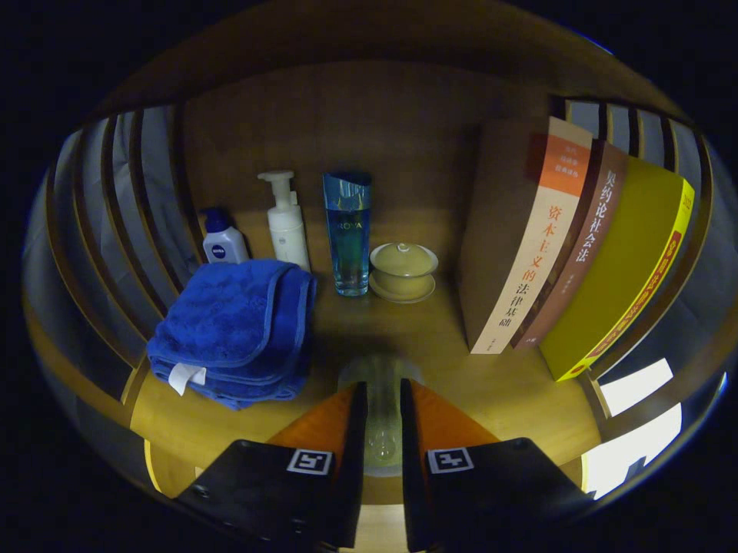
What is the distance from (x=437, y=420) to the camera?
0.277 feet

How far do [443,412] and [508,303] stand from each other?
148mm

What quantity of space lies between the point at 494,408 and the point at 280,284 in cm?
25.4

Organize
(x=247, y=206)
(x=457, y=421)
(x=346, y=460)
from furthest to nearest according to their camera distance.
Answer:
(x=247, y=206)
(x=457, y=421)
(x=346, y=460)

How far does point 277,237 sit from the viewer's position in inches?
11.78

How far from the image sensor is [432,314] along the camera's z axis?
12.05 inches

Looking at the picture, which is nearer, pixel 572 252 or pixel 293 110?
pixel 572 252

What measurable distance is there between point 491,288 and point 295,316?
0.184m

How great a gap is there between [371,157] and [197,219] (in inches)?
11.19

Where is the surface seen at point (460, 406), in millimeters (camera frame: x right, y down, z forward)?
(85, 142, 197)

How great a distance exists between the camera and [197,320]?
202 mm

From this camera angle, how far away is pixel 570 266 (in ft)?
0.564

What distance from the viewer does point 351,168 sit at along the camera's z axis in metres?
0.280

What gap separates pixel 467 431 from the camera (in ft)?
0.238

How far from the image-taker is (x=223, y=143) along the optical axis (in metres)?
0.247

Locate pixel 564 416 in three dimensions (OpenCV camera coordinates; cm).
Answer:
(20.5, 16.8, 16.0)

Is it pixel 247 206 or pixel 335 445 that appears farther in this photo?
pixel 247 206
